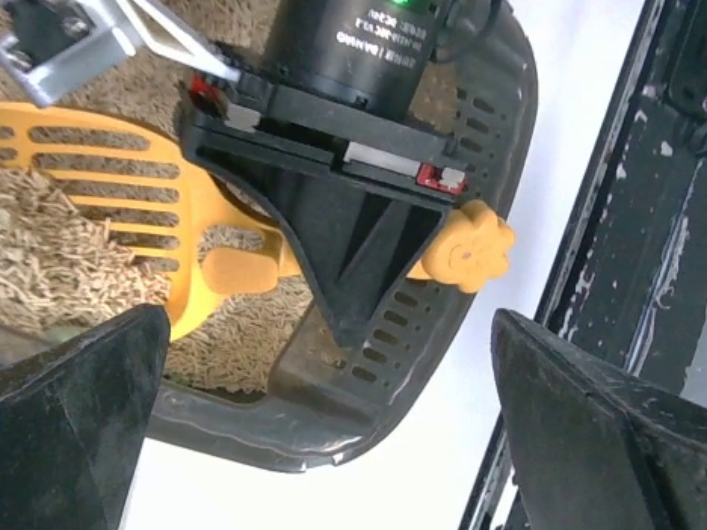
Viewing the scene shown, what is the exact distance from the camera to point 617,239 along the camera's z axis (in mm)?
401

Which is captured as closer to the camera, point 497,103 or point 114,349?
point 114,349

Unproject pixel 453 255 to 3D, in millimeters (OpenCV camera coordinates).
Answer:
(43, -4, 254)

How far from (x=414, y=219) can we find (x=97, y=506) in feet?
0.49

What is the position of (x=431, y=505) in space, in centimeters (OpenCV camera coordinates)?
(4.9, 15.1, 37.4)

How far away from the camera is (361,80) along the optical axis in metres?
0.19

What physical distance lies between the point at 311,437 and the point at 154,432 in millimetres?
65

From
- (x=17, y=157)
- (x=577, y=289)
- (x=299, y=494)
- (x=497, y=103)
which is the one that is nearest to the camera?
(x=17, y=157)

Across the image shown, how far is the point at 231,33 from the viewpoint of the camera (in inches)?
11.65

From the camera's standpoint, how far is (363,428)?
0.26m

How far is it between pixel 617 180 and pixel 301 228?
272 mm

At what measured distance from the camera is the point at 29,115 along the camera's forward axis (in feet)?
0.70

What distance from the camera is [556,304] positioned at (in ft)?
1.29

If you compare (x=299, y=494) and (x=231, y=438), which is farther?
(x=299, y=494)

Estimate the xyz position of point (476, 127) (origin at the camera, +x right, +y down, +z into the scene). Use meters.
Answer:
(0.058, -0.065, 0.279)

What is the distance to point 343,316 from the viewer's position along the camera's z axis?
24.6cm

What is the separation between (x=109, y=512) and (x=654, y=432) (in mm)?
105

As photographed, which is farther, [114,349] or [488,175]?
[488,175]

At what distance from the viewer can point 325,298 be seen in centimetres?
23.8

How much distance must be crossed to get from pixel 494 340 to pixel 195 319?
0.14 m

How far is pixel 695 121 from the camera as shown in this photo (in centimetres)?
41.1

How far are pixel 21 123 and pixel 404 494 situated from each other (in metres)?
0.29

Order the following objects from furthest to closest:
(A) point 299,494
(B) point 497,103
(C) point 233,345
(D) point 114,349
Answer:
(A) point 299,494 > (C) point 233,345 > (B) point 497,103 > (D) point 114,349
